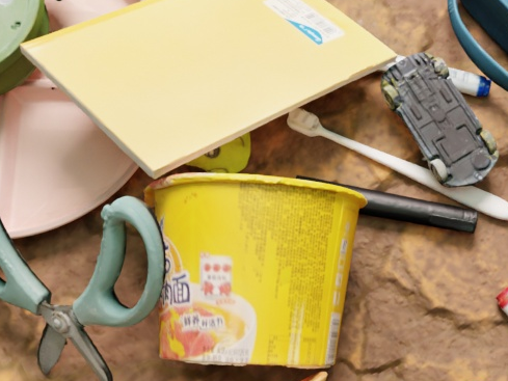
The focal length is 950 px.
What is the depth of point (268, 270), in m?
0.54
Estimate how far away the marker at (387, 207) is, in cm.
67.0
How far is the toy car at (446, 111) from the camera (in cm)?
67.5
